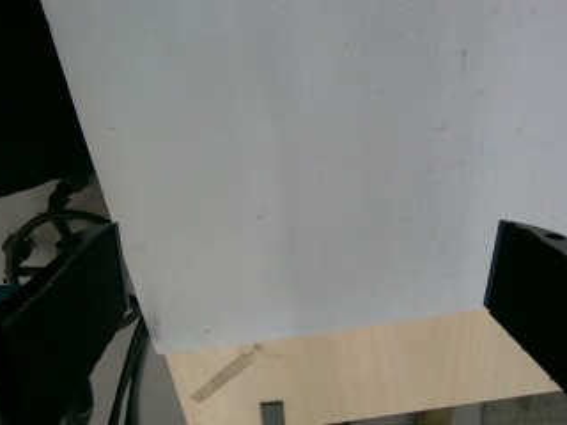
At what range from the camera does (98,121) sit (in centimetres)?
23.2

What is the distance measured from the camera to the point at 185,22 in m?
0.22

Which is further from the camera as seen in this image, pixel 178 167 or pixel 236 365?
pixel 236 365

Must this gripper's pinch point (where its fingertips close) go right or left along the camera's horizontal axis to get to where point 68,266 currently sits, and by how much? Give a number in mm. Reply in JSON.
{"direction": "left", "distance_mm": 46}

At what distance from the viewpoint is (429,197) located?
264 millimetres

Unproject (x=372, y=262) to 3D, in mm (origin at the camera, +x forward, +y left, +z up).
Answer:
(279, -63, -36)

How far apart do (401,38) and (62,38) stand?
19.7cm

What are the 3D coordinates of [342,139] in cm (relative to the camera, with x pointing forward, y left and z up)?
(24.7, -3.7, 4.7)

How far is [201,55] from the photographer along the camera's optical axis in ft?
0.73

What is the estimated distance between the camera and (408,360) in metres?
0.34

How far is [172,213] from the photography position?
0.839ft

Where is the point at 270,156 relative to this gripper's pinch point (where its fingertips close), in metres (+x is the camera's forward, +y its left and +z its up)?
(0.134, 0.012, 0.042)

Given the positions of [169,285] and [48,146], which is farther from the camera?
[48,146]

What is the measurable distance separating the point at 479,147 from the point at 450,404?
245 millimetres

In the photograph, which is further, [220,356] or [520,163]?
[220,356]

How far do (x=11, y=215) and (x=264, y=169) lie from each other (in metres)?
0.95

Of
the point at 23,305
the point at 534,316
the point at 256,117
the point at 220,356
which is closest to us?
the point at 23,305

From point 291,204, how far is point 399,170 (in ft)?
0.24

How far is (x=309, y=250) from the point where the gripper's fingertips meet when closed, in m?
0.16

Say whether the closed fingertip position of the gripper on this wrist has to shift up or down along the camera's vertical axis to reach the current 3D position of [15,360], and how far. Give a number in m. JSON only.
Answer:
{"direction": "down", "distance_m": 0.017}

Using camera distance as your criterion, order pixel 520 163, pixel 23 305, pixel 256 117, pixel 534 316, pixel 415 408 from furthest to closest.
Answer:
pixel 415 408
pixel 520 163
pixel 256 117
pixel 534 316
pixel 23 305

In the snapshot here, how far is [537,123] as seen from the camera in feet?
0.83

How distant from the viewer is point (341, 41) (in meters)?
0.23

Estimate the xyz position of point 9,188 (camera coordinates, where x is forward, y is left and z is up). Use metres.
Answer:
(0.364, 0.270, 0.024)

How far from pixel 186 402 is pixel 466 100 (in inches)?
12.93

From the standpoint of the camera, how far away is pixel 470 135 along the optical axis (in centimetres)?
25.2

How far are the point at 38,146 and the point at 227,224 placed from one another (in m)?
0.20
